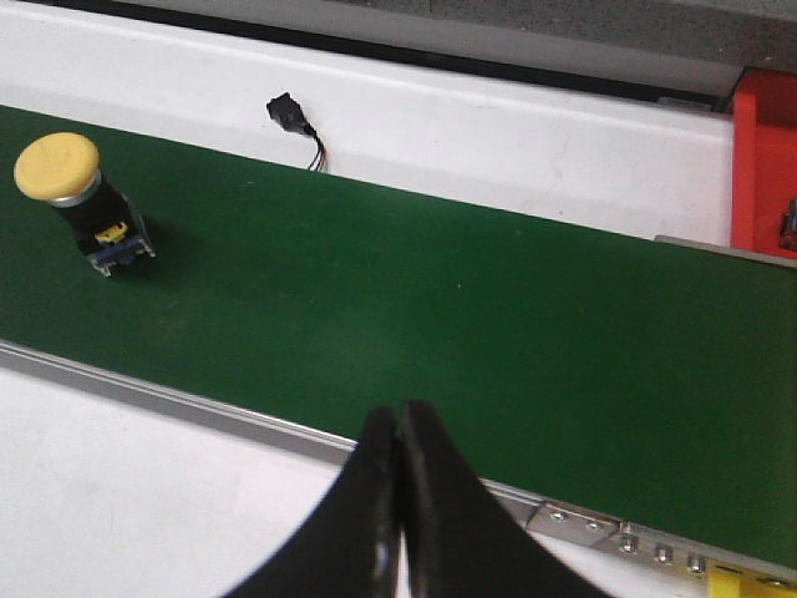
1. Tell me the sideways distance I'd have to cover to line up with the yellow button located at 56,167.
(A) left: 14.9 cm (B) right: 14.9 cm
A
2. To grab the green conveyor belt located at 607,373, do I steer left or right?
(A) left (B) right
B
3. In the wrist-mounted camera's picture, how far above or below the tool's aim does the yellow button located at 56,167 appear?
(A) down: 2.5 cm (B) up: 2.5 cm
B
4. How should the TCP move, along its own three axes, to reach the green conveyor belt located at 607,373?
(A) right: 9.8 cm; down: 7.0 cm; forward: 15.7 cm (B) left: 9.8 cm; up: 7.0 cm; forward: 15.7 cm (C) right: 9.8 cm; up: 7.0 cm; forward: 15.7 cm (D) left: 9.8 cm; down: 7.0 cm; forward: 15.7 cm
A
